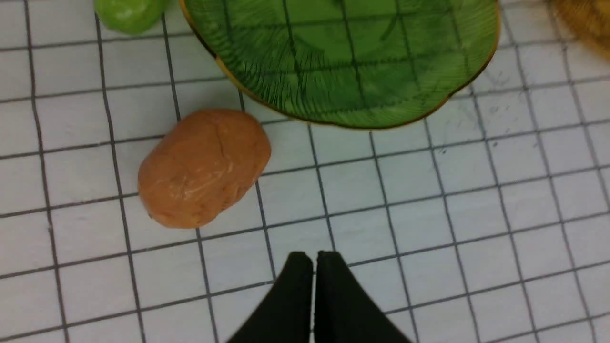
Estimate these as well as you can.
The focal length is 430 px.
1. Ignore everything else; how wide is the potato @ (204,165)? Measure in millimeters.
60
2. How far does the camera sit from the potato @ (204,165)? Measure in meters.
0.254
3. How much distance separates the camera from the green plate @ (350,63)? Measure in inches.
13.6
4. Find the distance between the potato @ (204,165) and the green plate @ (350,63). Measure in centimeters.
15.7
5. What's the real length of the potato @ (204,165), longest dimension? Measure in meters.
0.088
